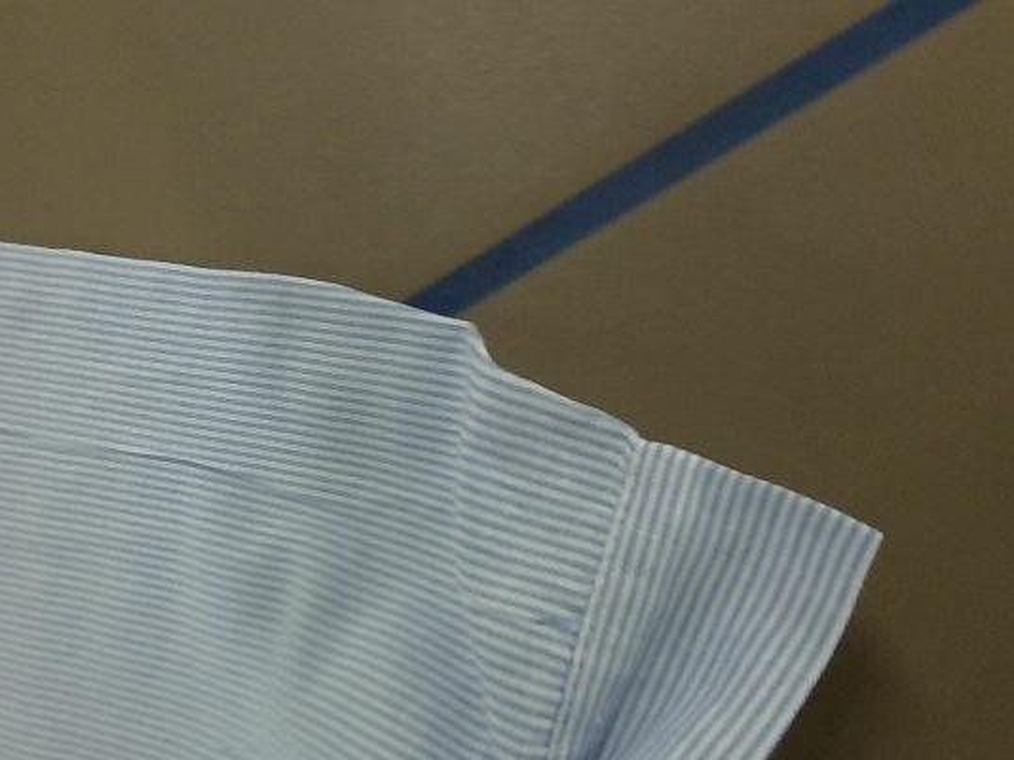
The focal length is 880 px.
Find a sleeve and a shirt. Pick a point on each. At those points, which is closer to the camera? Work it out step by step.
Sleeve: pixel (730, 580), depth ≈ 18.1 cm
Shirt: pixel (285, 603), depth ≈ 21.3 cm
Comparison: 18.1 < 21.3
Closer to the camera: sleeve
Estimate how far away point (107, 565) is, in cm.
22.5
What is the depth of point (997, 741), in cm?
18.0
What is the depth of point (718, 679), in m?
0.17
